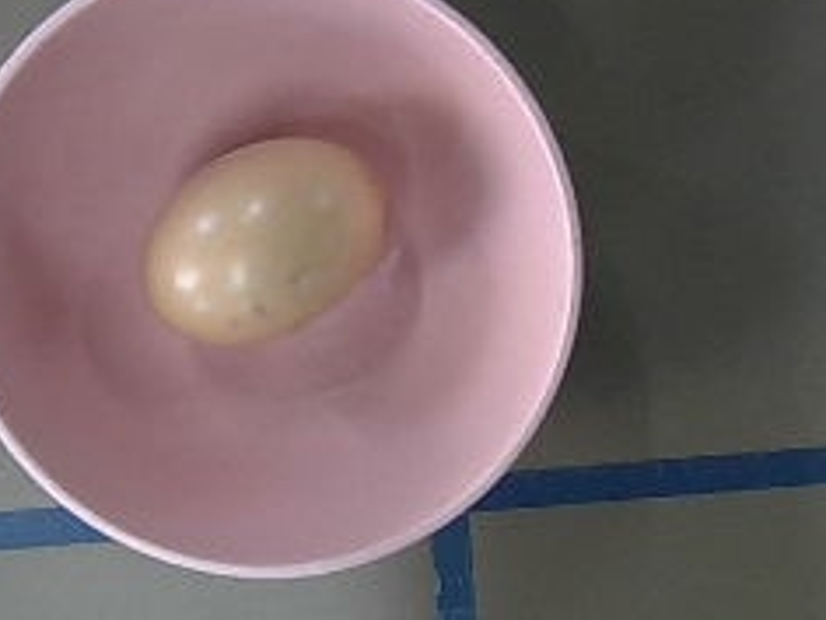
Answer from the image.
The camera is 39.5 cm above the table.
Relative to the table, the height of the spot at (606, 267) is 0.0 cm.
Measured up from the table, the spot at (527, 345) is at 4.5 cm.
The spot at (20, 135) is 4.1 cm above the table.
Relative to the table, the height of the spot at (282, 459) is 2.5 cm.
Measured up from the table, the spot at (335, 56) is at 2.4 cm.
